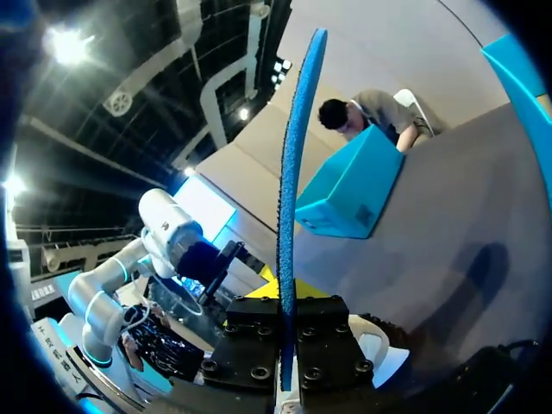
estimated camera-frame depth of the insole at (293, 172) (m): 0.07
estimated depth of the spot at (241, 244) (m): 0.30
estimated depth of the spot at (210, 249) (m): 0.27
